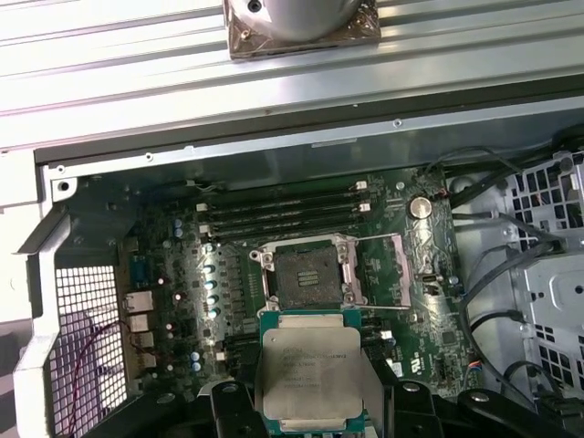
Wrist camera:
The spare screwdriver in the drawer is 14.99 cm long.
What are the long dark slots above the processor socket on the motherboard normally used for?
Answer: Holding memory modules
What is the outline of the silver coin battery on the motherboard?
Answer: Round
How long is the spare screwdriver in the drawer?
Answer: 14.99 cm
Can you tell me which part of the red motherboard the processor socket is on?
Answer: The motherboard is green, not red; the socket is near its middle.
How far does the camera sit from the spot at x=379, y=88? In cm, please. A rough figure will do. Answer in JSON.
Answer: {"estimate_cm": 37}
